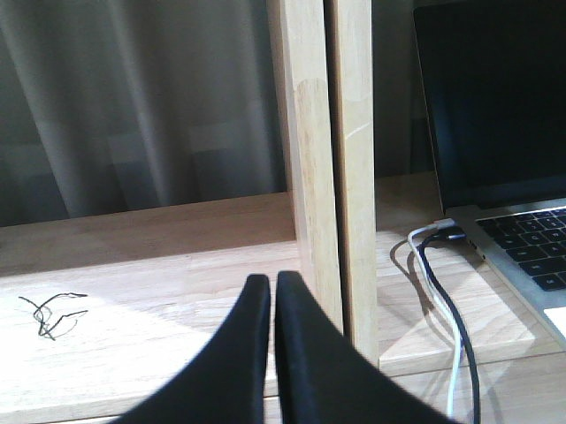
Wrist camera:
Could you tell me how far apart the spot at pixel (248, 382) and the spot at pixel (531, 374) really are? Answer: About 34.0 centimetres
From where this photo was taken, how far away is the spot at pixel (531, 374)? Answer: About 32.7 centimetres
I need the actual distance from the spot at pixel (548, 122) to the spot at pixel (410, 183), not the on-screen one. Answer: About 16.3 centimetres
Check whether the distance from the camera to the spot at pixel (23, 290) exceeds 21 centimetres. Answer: Yes
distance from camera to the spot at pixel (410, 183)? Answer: About 56.4 centimetres
